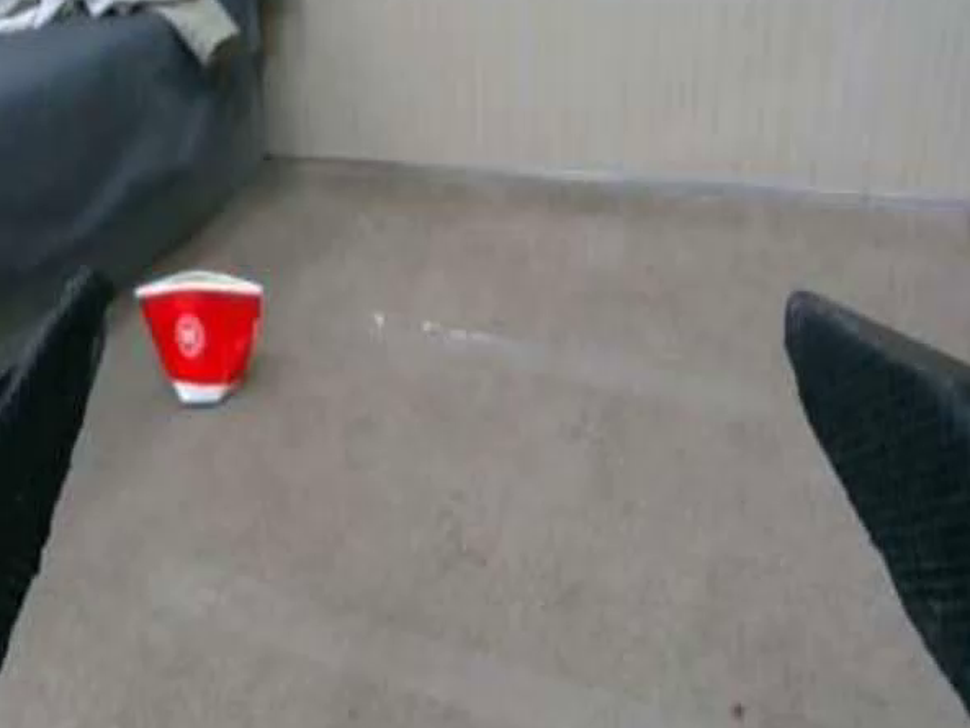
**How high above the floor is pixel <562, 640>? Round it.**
~0 cm.

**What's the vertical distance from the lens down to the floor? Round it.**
~47 cm.

